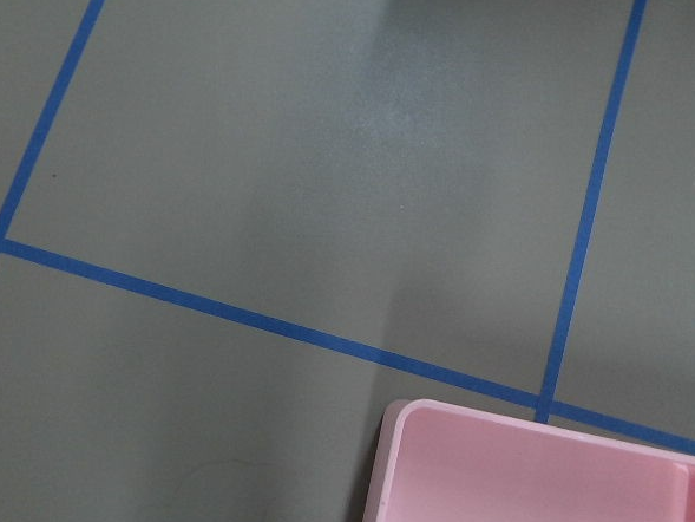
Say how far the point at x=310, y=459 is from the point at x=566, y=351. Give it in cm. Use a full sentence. A string stretched from the point at x=310, y=459 to the point at x=566, y=351 would measure 19.7 cm.
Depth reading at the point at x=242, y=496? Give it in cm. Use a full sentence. In camera coordinates, the point at x=242, y=496 has a depth of 36.7 cm.
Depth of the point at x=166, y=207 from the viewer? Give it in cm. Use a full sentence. The point at x=166, y=207 is at a depth of 39.0 cm.
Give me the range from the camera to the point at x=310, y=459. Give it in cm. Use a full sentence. In camera coordinates, the point at x=310, y=459 has a depth of 37.2 cm.
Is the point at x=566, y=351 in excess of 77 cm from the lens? No
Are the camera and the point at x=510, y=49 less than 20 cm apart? No
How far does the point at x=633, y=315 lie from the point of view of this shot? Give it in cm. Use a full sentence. Relative to the camera, the point at x=633, y=315 sits at a depth of 40.0 cm.
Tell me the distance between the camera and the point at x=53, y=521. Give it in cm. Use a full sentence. Along the camera's viewing axis, the point at x=53, y=521 is 35.7 cm out.
